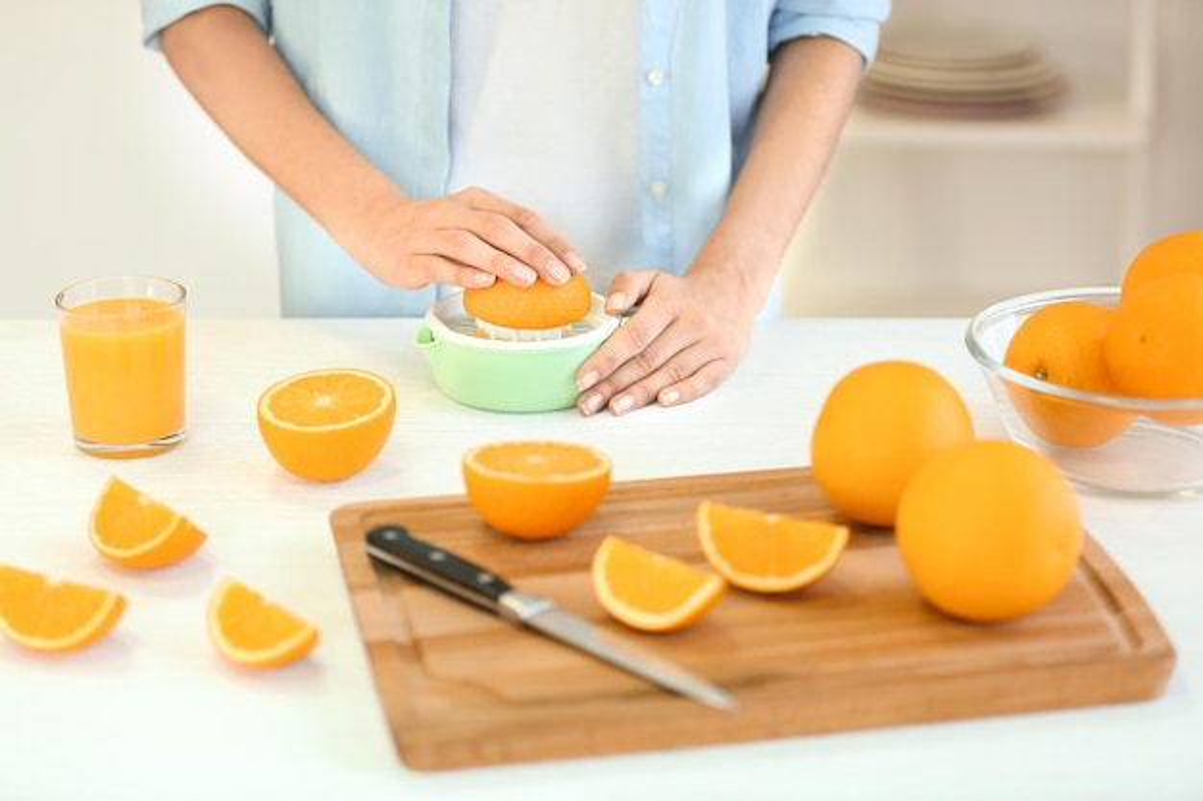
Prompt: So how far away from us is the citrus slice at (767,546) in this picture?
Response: 1230 millimetres.

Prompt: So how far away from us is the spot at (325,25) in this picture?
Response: 1720 millimetres.

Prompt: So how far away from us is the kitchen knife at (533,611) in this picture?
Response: 1179 millimetres.

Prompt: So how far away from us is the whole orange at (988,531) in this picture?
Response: 1167 millimetres.

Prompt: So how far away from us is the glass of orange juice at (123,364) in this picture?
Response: 1388 millimetres.

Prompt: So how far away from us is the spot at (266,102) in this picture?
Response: 1678 millimetres.

